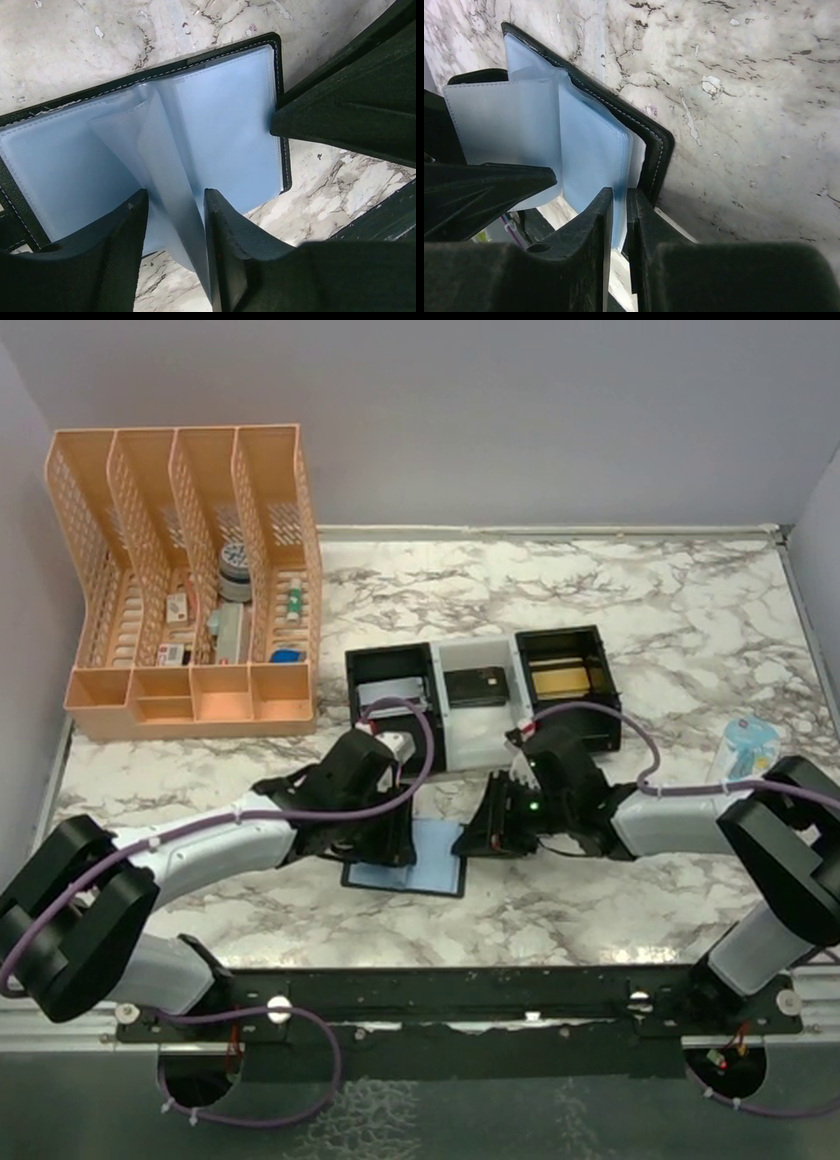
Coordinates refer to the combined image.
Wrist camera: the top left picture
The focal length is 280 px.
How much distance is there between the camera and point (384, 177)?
26.3cm

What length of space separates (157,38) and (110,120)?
4.4cm

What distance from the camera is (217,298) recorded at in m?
0.094

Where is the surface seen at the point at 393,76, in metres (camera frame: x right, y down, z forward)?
(0.078, -0.034, 0.123)

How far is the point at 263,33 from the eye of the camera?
0.505ft

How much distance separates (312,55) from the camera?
0.174 meters

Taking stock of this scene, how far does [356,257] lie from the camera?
1.33 inches

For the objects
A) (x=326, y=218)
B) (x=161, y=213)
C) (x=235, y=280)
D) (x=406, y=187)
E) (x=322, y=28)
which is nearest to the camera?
(x=235, y=280)

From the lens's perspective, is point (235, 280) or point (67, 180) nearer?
point (235, 280)

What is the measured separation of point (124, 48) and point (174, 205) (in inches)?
3.02

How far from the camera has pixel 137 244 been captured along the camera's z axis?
0.372ft

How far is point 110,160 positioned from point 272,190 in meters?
0.107

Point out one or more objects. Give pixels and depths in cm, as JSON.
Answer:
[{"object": "card holder", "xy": [61, 162], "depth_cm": 12.2}]

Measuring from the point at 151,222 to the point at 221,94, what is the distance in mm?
76

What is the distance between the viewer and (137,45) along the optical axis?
0.126 m

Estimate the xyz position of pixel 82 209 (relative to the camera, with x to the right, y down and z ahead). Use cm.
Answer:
(-6.1, 2.6, 13.3)

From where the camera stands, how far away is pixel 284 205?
215mm

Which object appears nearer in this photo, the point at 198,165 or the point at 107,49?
the point at 107,49
